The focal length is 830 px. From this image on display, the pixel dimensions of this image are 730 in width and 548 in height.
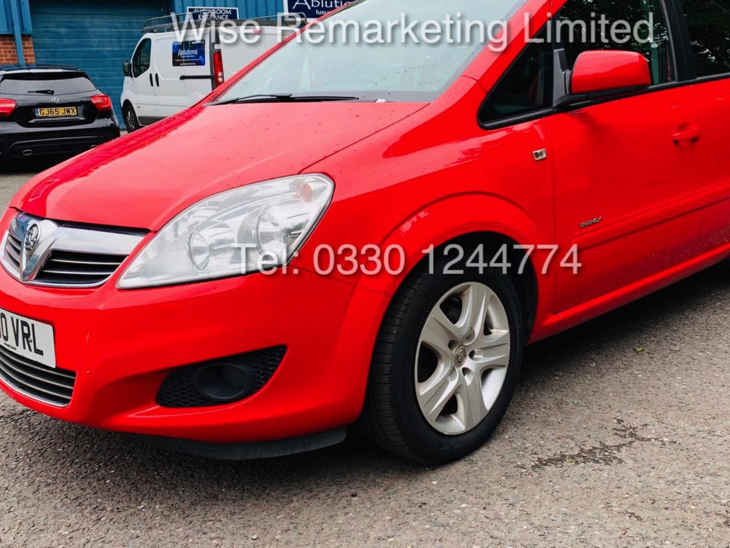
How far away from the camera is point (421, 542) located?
7.58 feet

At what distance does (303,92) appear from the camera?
3.26 meters

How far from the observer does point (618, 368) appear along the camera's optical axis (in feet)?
11.5

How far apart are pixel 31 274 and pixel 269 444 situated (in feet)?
2.91

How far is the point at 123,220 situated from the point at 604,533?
1.62 m

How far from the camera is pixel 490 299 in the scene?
9.02 ft

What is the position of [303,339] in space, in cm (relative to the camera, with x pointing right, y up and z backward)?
(-17, -18, -233)

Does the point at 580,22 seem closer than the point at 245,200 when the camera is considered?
No

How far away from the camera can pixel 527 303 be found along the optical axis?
2972 millimetres

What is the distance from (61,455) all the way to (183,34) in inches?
438

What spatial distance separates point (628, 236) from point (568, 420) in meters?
0.79

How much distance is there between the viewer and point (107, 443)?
9.86 feet

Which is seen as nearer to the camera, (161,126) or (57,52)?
(161,126)

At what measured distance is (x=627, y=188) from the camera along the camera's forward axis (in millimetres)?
3224

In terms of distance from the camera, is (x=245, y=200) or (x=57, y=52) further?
(x=57, y=52)

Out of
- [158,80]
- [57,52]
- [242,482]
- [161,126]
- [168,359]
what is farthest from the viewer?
[57,52]

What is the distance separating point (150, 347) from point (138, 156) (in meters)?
0.83

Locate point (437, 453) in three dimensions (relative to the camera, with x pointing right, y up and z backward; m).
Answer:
(0.23, -0.57, -2.64)

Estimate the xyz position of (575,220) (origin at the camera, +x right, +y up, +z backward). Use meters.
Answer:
(0.77, 0.20, -3.02)

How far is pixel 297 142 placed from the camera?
2.62m

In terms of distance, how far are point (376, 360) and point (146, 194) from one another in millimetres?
832

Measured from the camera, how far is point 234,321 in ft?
7.41

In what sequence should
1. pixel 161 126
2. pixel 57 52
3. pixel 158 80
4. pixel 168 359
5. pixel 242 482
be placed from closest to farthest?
pixel 168 359
pixel 242 482
pixel 161 126
pixel 158 80
pixel 57 52
